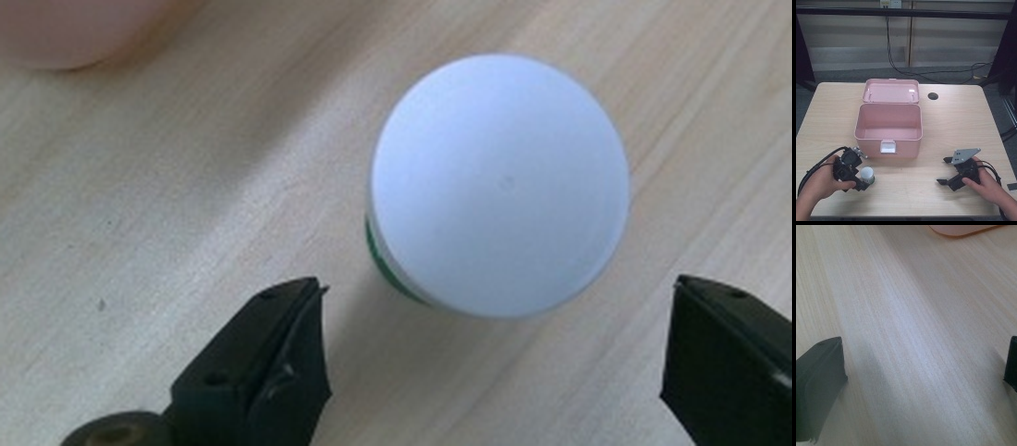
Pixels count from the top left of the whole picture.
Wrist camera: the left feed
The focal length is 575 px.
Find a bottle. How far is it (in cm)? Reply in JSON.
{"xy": [497, 185], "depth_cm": 8.5}
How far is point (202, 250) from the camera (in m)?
0.131
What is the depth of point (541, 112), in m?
0.087
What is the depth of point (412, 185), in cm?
8.4
